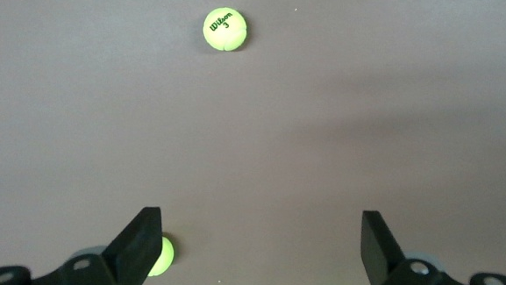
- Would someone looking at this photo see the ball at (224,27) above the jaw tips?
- Yes
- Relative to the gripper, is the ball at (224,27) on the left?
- Yes
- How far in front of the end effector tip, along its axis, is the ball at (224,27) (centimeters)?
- 37.0 cm
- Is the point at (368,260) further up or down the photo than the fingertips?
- Down
